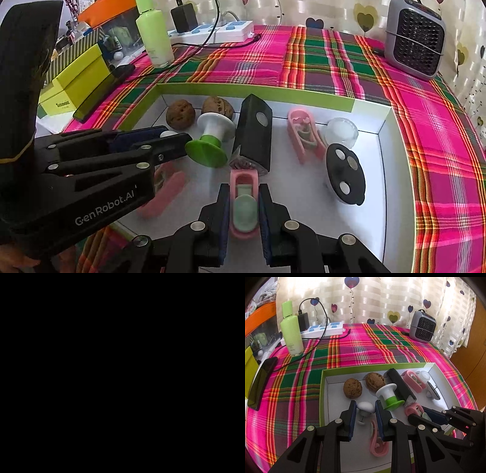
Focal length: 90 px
Operator: Tell me the distance between the camera and the grey heater at (x=422, y=326). Use millimetres. Digits only.
Robot: 268
Operator: From this vantage point, how far off is point (x=350, y=376) (millimetres)? Digits only.
Robot: 149
Operator: How far away does point (x=356, y=382) sit from the point where this was shot (millimetres)? Digits only.
Robot: 133
Operator: what is distance of the pink clip at (x=378, y=444) to the camera
Use millimetres. Digits only.
Robot: 89
